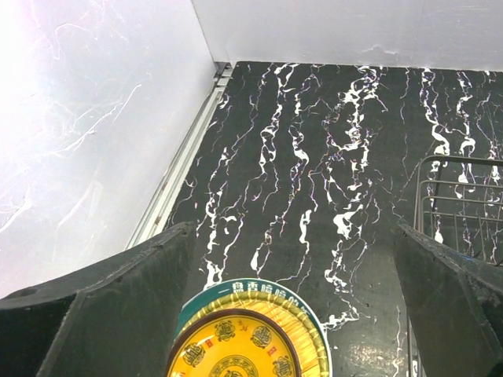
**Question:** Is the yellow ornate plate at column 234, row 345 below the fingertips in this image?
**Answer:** Yes

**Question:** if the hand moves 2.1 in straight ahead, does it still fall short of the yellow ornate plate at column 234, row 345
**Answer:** No

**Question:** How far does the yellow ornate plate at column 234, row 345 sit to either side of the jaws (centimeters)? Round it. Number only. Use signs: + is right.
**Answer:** -7

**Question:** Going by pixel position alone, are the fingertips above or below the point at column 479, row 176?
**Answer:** Below

